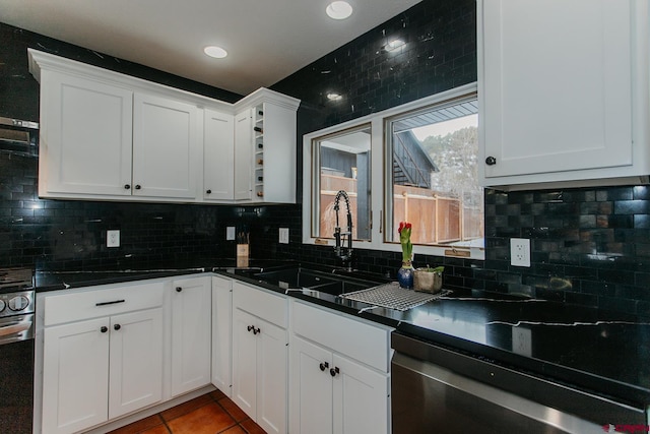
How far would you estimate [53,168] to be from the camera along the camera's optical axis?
197 centimetres

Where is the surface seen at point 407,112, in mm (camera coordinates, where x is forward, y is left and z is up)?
(1925, -504, 637)

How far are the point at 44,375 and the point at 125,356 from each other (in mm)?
370

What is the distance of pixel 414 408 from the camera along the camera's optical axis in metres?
1.05

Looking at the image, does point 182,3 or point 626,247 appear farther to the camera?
point 182,3

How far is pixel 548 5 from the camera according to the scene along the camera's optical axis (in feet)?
3.71

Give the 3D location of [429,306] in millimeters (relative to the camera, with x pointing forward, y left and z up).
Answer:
(1303, -429, -368)

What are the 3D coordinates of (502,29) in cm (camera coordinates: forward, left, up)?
(124, -70, 73)

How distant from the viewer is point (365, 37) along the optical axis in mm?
2160

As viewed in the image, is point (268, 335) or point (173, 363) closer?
point (268, 335)

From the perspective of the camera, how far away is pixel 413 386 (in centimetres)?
105

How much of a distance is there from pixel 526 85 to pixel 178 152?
7.58ft

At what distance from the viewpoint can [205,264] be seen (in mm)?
2436

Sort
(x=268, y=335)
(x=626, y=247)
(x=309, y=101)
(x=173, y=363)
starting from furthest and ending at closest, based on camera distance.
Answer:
(x=309, y=101) > (x=173, y=363) > (x=268, y=335) > (x=626, y=247)

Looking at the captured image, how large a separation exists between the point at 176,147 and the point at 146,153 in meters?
0.22

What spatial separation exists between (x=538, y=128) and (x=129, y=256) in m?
2.80

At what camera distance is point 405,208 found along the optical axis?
1.97 m

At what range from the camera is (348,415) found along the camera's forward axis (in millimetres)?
1328

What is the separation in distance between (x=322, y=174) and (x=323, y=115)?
458mm

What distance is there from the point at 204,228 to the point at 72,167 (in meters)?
1.15

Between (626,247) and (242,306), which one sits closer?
(626,247)

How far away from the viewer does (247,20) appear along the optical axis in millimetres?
2025

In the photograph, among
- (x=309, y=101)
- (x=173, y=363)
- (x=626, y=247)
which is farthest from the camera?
(x=309, y=101)
